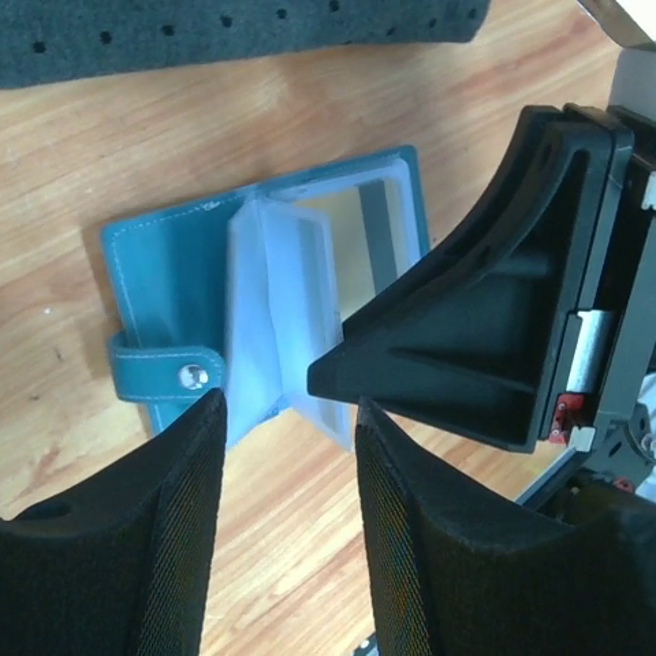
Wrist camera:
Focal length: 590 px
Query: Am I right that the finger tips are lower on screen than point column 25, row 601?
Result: no
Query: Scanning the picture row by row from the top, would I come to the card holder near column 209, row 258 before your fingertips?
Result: yes
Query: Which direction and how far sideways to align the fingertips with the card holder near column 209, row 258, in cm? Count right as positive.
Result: -3.4
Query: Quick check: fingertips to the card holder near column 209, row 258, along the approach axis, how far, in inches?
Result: 3.7
